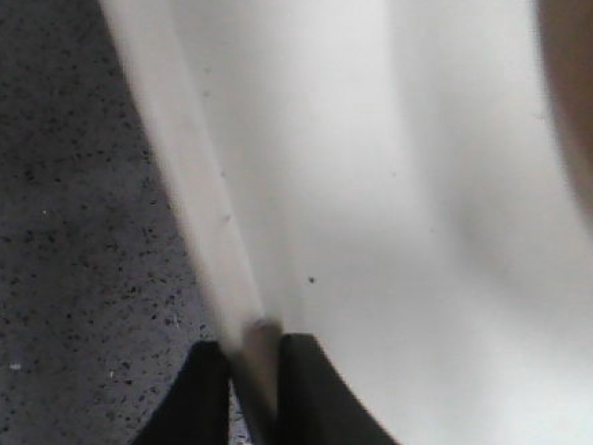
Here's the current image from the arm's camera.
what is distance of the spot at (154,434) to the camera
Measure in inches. 3.2 in
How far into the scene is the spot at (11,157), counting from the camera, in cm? 24.9 cm
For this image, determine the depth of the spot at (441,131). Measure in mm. 126 mm
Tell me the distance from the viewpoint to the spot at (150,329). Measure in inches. 10.0 in
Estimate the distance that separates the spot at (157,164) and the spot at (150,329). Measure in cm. 6.4 cm
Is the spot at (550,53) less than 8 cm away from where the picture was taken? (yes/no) No
